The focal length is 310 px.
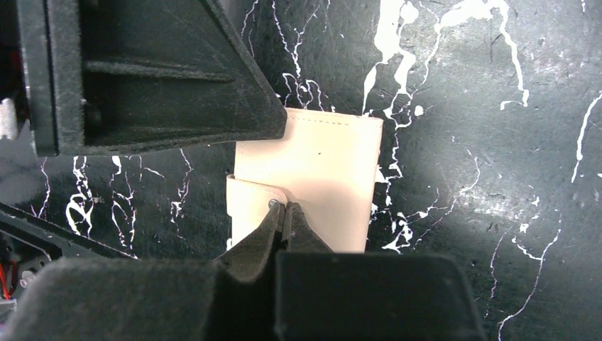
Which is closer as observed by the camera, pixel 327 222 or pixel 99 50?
pixel 99 50

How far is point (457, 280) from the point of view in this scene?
33mm

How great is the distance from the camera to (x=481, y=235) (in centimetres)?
14.9

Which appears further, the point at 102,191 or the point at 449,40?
the point at 102,191

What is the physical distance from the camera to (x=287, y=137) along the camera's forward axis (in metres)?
0.15

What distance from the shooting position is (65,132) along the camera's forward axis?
7.3cm

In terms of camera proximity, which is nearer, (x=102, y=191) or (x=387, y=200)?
(x=387, y=200)

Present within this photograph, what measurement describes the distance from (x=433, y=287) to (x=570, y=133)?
0.14 meters

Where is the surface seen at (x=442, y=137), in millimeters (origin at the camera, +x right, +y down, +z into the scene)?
(66, -17, 144)

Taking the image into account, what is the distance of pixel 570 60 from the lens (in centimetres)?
12.3

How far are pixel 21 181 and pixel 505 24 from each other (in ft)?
1.13

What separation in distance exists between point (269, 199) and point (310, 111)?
50mm

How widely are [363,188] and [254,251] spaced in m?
0.08

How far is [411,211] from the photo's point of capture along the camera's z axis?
156mm

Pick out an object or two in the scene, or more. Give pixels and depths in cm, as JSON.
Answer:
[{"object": "card holder", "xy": [334, 181], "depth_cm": 15.1}]

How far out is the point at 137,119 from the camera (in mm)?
95

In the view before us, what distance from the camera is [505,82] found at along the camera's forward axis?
13.1cm

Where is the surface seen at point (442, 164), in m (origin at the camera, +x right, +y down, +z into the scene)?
(0.067, -0.004, 0.147)
